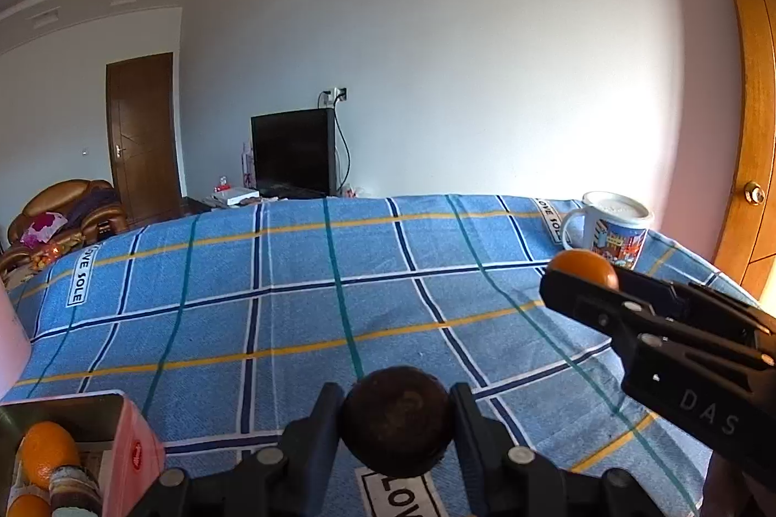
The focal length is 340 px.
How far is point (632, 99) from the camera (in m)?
0.700
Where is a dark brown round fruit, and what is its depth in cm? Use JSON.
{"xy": [397, 429], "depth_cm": 10.0}
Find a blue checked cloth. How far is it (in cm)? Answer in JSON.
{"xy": [295, 316], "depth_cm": 27.6}
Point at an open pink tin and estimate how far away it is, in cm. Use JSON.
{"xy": [127, 432], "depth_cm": 11.8}
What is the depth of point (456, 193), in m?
1.296
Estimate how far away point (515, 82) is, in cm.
93.3
